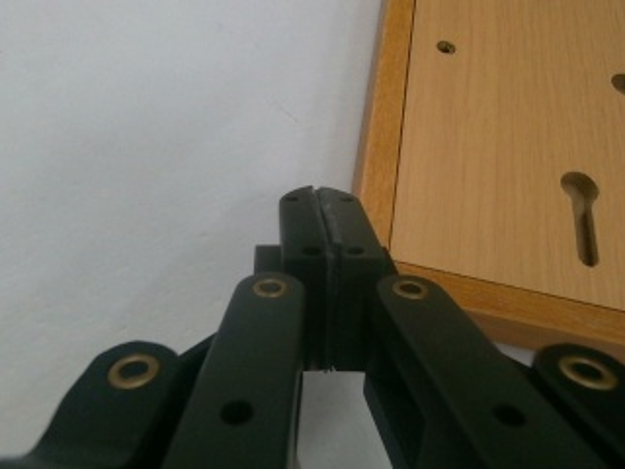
> Report the depth value at the surface at <149, 215>. Round it.
12 cm
> How much distance separates the camera from the surface at <584, 153>? Round it.
12 cm
> Could you estimate how far the surface at <22, 55> is from the camera? Round it.
14 cm
> Let me check the distance from the surface at <149, 215> to the surface at <401, 262>. Round it.
7 cm
